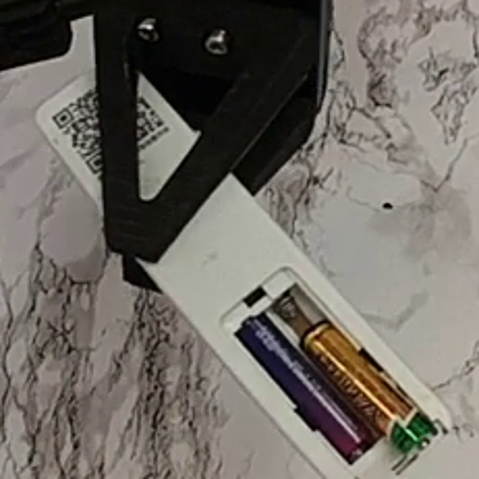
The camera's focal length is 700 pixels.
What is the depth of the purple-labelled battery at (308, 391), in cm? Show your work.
Physical size ≈ 4.5 cm
Opposite edges: (247, 320), (362, 454)
Size in the image = √((362 − 247)² + (454 − 320)²) = 177 px
Distance = focal length × physical size / size in the image = 700 × 4.5 / 177 = 17.8 cm
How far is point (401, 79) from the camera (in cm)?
41.6
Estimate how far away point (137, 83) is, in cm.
20.1
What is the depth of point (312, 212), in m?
0.38
